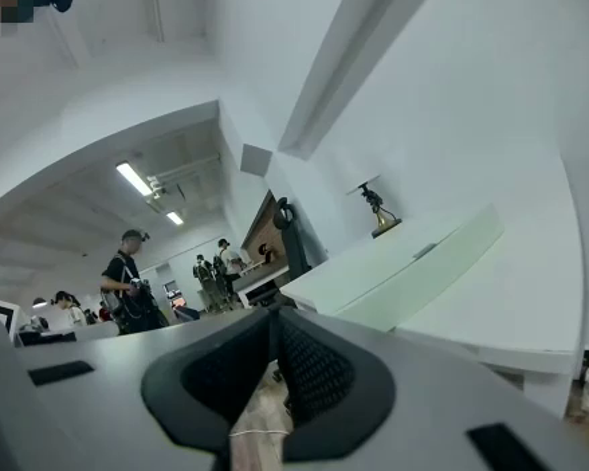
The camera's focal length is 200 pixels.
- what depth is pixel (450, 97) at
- 45.4 cm
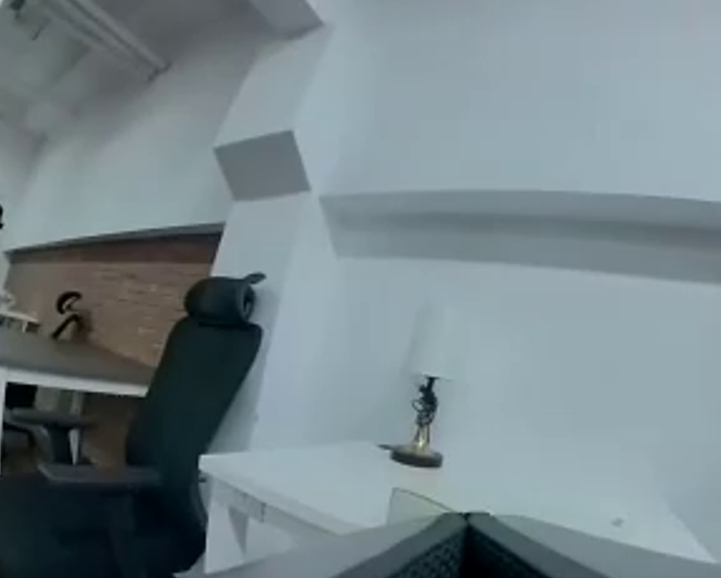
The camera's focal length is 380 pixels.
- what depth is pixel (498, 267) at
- 103.6 cm
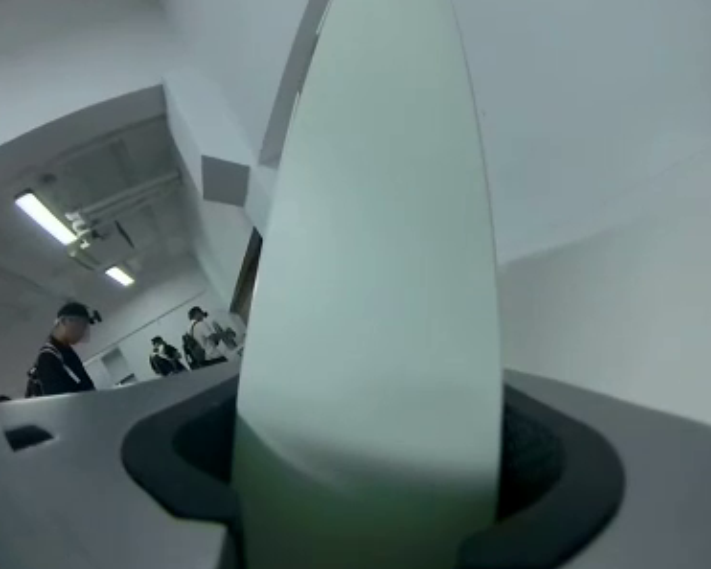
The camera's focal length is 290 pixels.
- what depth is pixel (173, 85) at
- 97.7 cm
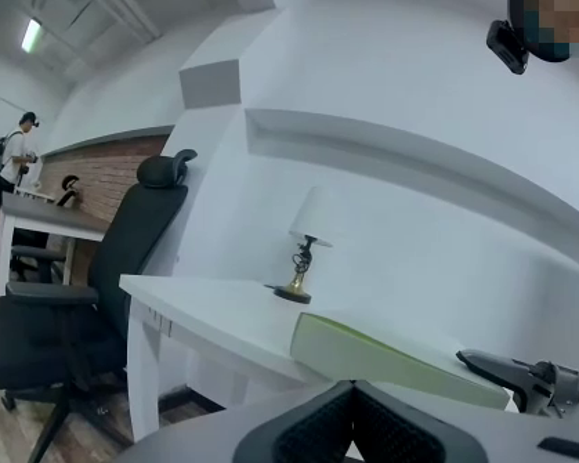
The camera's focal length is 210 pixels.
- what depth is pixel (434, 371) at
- 11.9 cm
